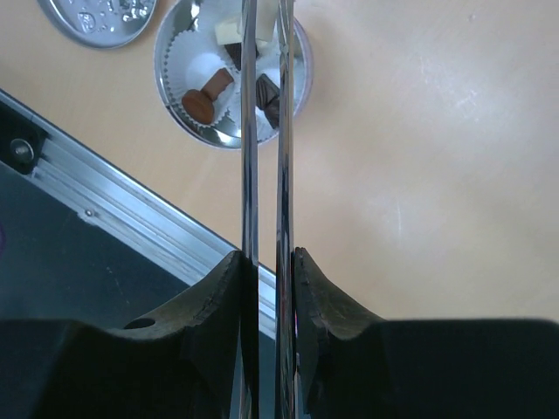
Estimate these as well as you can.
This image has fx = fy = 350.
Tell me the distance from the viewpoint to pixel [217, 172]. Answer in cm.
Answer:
~39.5 cm
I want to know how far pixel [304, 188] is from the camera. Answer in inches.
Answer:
~15.1 in
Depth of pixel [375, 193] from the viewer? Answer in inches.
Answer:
~14.6 in
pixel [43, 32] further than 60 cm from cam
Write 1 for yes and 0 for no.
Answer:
0
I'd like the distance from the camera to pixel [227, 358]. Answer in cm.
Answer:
~9.8 cm
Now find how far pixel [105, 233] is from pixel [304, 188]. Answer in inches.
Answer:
~10.8 in
